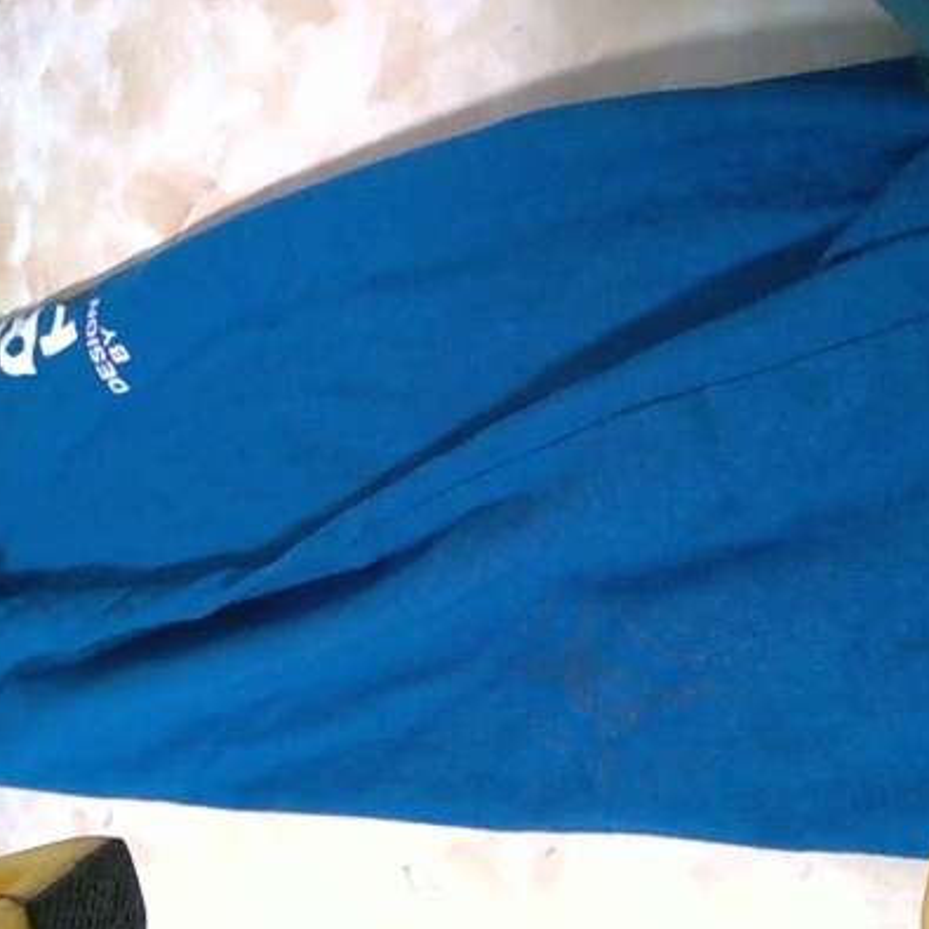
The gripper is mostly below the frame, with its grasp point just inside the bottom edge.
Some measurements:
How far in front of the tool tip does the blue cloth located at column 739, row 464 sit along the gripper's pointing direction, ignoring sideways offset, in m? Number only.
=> 0.110
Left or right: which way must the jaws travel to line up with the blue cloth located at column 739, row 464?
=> right
